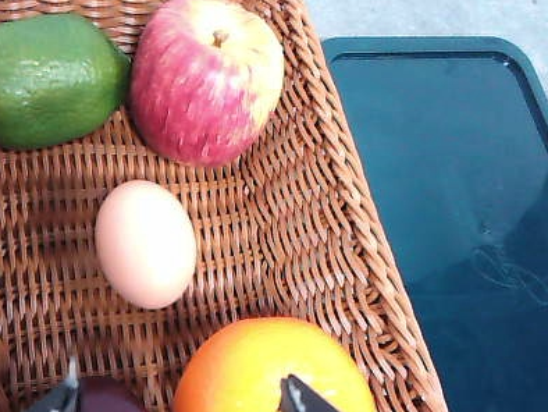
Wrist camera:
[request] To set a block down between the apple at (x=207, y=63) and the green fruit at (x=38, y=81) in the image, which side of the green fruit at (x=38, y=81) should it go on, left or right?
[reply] right
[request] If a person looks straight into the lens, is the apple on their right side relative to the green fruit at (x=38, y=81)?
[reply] no
